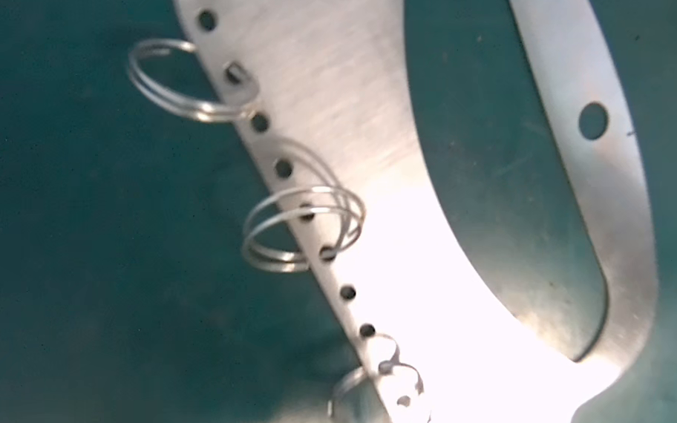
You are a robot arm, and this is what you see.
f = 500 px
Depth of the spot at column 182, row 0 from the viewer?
around 4.3 inches
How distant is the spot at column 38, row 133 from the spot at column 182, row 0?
around 1.5 inches
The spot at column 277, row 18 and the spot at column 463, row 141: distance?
around 1.9 inches
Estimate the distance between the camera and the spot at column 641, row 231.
around 5.0 inches
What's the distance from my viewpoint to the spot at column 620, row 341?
around 5.0 inches
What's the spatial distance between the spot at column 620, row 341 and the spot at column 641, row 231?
around 1.1 inches
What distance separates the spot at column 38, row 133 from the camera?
around 4.3 inches
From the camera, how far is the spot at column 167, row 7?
around 4.4 inches
